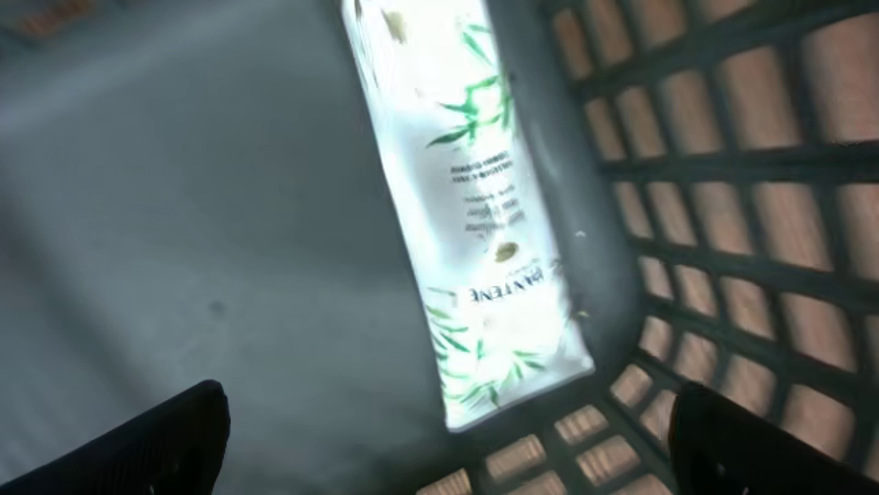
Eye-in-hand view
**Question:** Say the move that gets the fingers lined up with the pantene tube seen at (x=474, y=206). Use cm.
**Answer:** Right by 1.3 cm, up by 1.6 cm

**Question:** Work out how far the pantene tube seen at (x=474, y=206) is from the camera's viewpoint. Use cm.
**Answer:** Roughly 15.9 cm

